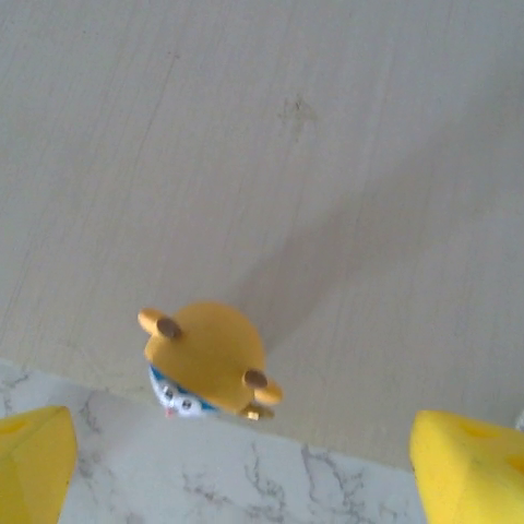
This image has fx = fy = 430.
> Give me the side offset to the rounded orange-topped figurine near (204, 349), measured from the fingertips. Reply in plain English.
Probably 0.9 centimeters to the left.
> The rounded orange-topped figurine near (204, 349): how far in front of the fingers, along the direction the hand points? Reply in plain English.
About 1.1 centimeters, forward only.
